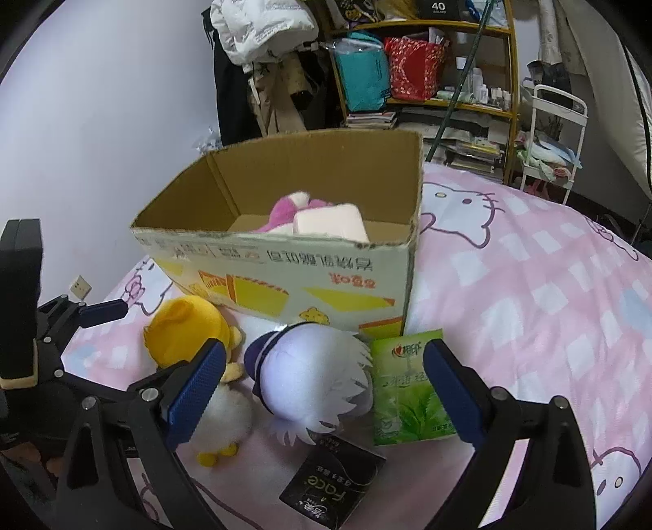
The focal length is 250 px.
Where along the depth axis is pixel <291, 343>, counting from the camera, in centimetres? 13.3 centimetres
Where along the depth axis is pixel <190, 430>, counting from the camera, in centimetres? 6.5 centimetres
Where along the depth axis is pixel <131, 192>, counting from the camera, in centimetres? 81.1 centimetres
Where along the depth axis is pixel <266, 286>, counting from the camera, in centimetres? 16.6 centimetres
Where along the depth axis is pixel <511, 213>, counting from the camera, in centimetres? 24.7 centimetres
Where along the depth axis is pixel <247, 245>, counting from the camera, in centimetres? 13.2 centimetres
